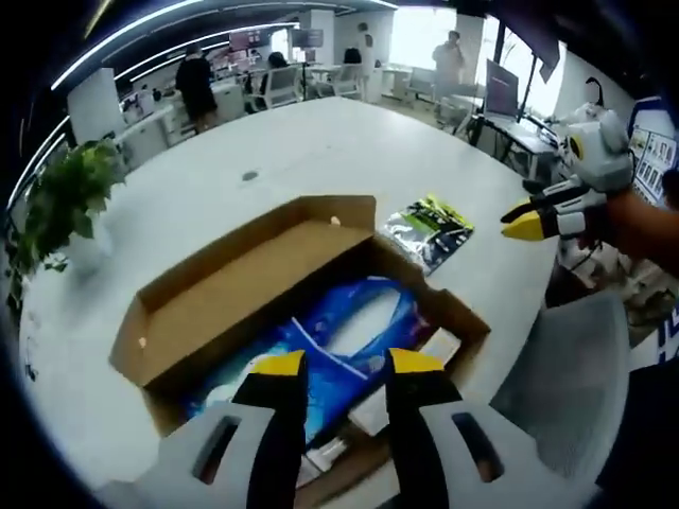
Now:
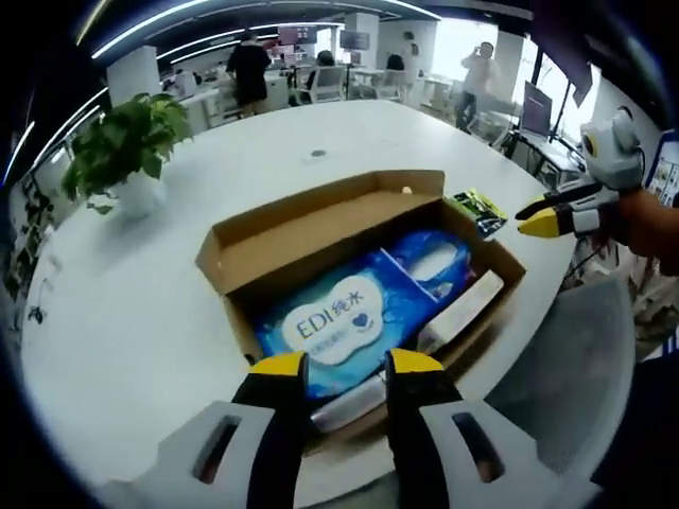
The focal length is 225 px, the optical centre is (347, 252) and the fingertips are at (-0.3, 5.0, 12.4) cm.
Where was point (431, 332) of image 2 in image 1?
[355, 423]
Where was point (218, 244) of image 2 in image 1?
[143, 312]
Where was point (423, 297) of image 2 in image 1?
[347, 376]
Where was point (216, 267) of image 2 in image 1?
[138, 348]
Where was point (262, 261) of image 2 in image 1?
[181, 339]
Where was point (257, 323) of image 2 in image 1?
[183, 403]
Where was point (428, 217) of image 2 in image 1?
[359, 259]
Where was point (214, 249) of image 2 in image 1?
[138, 321]
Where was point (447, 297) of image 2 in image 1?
[379, 372]
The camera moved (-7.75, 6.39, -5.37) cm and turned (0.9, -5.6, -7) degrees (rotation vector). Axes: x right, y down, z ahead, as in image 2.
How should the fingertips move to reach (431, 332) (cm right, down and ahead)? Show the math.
Match in image 1: (355, 423)
Lens distortion: too large to triangulate
Estimated depth ≈ 19.4 cm
Right of the camera ≈ 8.0 cm
Down from the camera ≈ 7.6 cm
Offset = (right, down, depth) - fingertips = (8.0, 7.6, 19.4) - (-0.3, 5.0, 12.4) = (8.3, 2.6, 7.0) cm
Between the fingers? no
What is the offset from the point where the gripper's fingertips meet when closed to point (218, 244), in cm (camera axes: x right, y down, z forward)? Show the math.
Match in image 1: (143, 312)
Lens distortion: too large to triangulate
Estimated depth ≈ 28.0 cm
Right of the camera ≈ -18.4 cm
Down from the camera ≈ -1.2 cm
Offset = (right, down, depth) - fingertips = (-18.4, -1.2, 28.0) - (-0.3, 5.0, 12.4) = (-18.1, -6.2, 15.6) cm
Between the fingers? no
